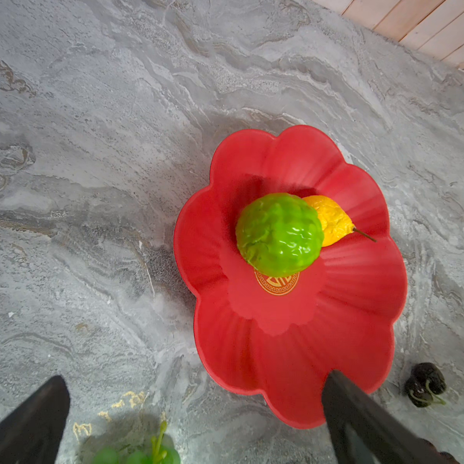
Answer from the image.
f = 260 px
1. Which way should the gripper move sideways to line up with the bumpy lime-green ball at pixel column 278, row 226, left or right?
Right.
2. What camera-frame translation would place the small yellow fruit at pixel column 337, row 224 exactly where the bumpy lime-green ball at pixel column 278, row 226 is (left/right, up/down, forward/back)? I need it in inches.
Left by 2.7 inches, down by 0.1 inches, back by 1.4 inches.
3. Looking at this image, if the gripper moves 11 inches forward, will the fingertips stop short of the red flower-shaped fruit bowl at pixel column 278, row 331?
No.
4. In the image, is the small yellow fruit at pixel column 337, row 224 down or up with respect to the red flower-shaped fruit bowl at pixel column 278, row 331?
Up.
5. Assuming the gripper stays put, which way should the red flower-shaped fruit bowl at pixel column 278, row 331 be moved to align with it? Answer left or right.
Left.
